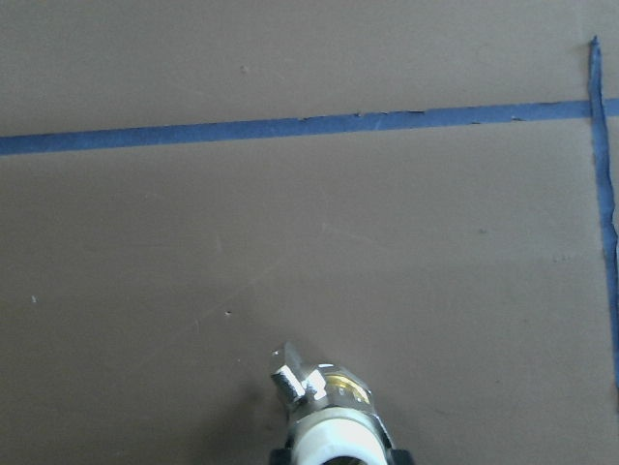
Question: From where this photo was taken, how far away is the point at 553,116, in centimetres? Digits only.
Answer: 25.2

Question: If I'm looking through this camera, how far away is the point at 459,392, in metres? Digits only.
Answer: 0.244

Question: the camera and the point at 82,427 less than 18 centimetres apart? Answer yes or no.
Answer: No.

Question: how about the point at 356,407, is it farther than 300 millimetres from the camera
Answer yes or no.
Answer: No.

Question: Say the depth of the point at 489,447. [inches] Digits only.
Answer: 9.6

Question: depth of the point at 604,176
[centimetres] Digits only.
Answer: 25.1

